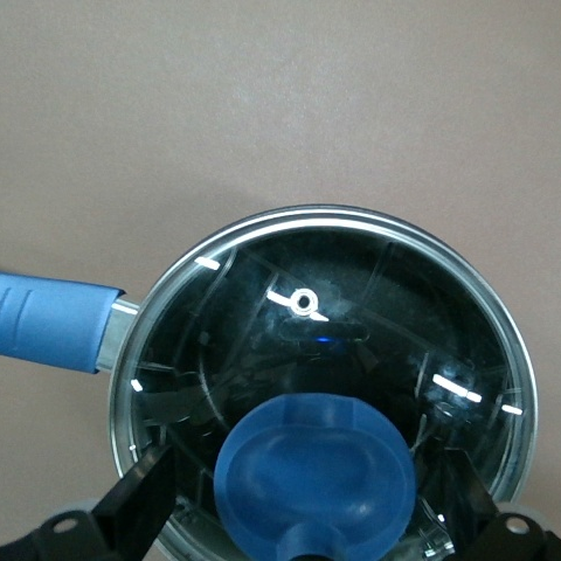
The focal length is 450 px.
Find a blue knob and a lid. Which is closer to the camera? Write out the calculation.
Blue knob: at (313, 479), depth ≈ 13.2 cm
Lid: at (324, 352), depth ≈ 17.0 cm
Comparison: 13.2 < 17.0
Closer: blue knob
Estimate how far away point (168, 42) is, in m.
0.245
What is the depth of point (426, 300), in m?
0.175
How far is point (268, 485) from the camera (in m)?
0.131
